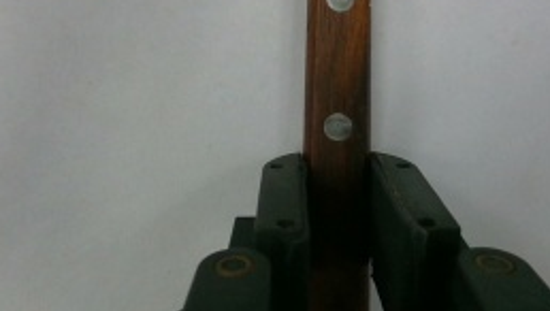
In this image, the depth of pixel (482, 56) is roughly 0.103 m.
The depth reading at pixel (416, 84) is 0.105 m.
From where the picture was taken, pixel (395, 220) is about 0.075 m away.
